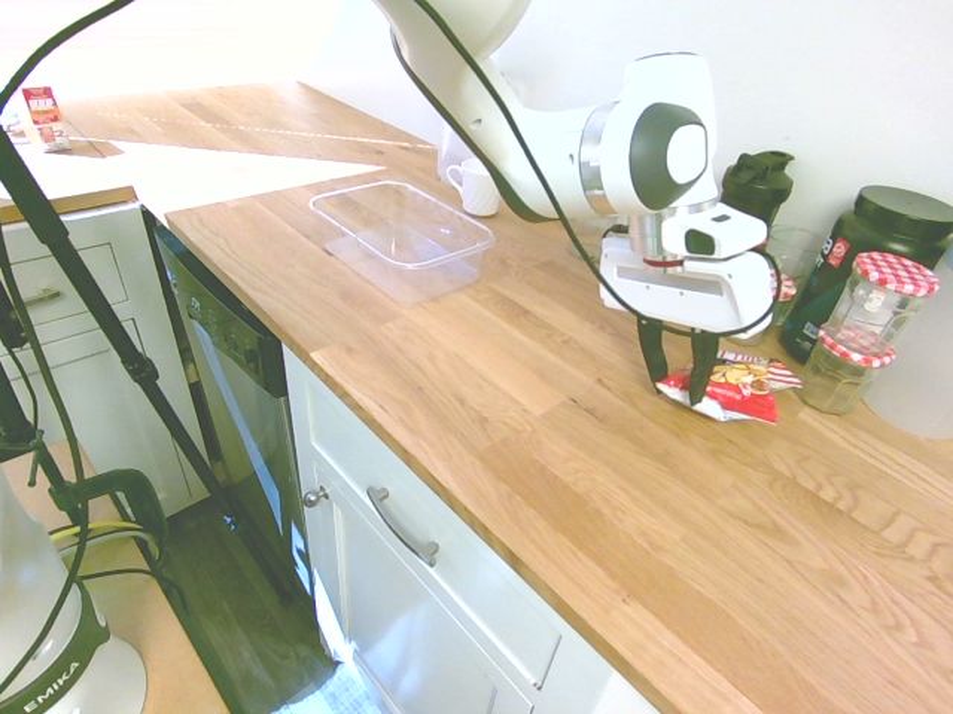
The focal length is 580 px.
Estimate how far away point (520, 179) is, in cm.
51.7
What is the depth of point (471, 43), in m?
0.341
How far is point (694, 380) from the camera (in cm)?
61.4
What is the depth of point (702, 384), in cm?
60.9
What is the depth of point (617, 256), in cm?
64.2
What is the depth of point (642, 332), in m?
0.658
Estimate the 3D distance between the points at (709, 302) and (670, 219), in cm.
8.9
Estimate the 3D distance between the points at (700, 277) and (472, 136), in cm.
25.6
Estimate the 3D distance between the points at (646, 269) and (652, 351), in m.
0.097
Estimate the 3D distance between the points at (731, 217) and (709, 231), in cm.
3.8
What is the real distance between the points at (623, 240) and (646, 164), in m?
0.203
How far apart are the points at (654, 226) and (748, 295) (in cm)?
10.7
